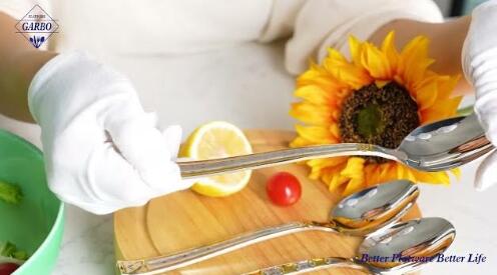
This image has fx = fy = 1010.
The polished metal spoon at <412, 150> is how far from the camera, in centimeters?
That's 73.6 cm.
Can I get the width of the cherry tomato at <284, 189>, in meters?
0.026 m or so.
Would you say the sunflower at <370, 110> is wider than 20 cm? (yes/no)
no
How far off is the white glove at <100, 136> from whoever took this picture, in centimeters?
It's 61.5 cm away.
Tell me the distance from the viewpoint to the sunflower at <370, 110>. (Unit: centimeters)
76.3 cm from the camera.
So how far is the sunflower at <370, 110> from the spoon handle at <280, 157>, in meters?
Straight line: 0.106 m.
